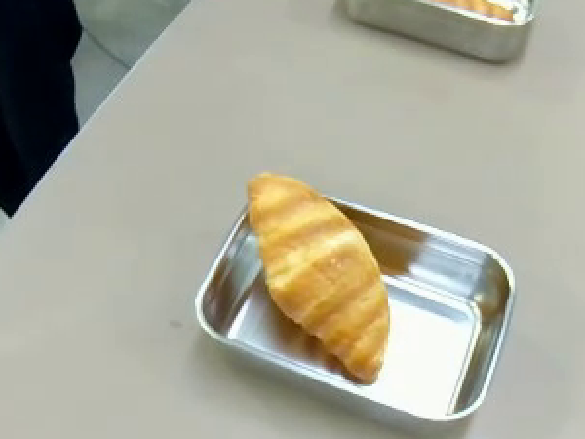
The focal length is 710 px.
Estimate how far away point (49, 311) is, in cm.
50.3
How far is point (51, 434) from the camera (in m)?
0.455
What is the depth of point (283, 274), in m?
0.429
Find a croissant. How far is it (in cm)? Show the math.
Location: (324, 281)
Edge pixels: (250, 201), (387, 337)
Span in the image = √((387 - 250)² + (337 - 201)²) = 193 px
Actual span ≈ 12.3 cm
Distance = focal length · actual span / span in the image = 710 · 12.3 / 193 = 45.2 cm
